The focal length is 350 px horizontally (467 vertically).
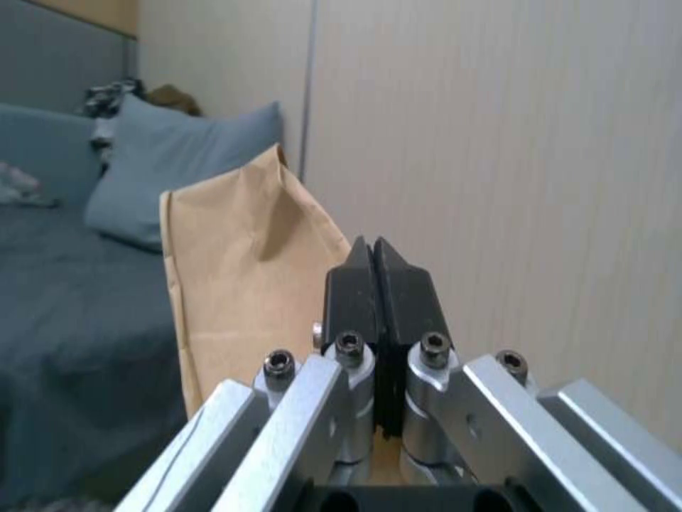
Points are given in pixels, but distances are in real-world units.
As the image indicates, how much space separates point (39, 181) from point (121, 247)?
0.75 m

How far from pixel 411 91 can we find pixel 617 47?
14.64 inches

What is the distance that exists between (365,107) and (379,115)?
0.05 m

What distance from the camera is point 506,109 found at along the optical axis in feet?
2.18

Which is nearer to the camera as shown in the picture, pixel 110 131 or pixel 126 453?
pixel 126 453

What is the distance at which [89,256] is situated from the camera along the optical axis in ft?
2.93

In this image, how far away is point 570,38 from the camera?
58.4 cm

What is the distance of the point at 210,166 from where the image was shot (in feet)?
3.50

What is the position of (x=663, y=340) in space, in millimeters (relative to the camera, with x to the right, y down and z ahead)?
(522, 101, 551)

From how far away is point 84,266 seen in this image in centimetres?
83.1

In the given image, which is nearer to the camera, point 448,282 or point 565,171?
point 565,171

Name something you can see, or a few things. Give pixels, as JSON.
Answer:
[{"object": "tan paper bag", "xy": [242, 284]}]

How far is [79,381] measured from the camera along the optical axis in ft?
1.79

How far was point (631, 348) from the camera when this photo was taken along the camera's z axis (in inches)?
22.77

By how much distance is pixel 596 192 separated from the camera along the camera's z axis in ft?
1.93

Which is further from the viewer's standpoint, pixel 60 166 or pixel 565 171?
pixel 60 166

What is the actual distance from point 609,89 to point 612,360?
0.35m

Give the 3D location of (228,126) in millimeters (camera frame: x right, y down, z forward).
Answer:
(-354, -310, 1099)
